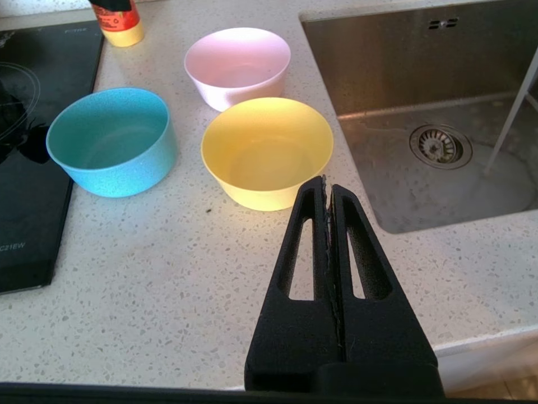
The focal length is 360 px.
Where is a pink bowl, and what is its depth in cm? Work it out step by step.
Location: (236, 63)
Edges: (191, 79), (290, 52)
Span in the image = √((290 - 191)² + (79 - 52)²) = 103 px
Physical span ≈ 11.8 cm
Distance from the camera = focal length × physical span / span in the image = 360 × 11.8 / 103 = 41.2 cm
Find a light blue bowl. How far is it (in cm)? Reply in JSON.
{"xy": [111, 146], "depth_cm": 38.6}
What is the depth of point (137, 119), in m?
0.39
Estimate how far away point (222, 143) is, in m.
0.36
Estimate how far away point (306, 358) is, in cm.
7.3
